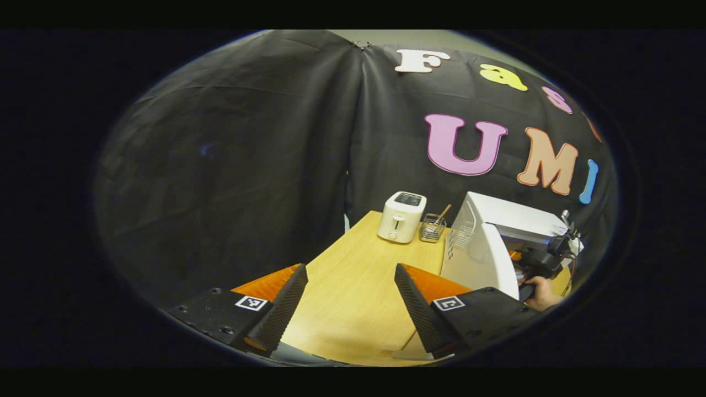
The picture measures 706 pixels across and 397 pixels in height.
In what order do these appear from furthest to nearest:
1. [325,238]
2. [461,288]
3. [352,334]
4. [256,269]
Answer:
[325,238]
[256,269]
[352,334]
[461,288]

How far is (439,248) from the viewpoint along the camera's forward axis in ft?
1.743

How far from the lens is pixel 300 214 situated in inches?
25.35

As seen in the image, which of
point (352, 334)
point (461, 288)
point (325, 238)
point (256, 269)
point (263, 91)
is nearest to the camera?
point (461, 288)

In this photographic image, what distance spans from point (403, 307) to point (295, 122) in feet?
2.192

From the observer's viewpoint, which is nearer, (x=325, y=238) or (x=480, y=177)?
(x=480, y=177)

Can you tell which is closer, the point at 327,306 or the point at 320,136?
the point at 327,306

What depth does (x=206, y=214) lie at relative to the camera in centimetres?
35.6

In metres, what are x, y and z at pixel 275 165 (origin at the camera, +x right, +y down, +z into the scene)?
(-0.243, -0.130, 0.502)

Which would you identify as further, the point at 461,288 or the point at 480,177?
the point at 480,177

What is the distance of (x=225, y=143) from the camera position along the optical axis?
351 mm

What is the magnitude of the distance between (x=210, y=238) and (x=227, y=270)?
0.495ft

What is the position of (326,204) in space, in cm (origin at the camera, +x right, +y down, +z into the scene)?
(-11.4, 1.2, 73.9)

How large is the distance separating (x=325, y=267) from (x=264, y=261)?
0.300 m

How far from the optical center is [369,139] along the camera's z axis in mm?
689

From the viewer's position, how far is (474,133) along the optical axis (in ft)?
1.691

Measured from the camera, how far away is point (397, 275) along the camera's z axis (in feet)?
0.427

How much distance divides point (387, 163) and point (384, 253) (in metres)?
0.412

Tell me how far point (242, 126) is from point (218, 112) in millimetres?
93

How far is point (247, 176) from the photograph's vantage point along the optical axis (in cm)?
43.8

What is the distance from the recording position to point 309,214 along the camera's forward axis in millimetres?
682

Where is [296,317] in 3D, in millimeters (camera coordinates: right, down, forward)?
(-113, 260, 266)

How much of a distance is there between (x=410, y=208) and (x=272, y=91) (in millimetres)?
584
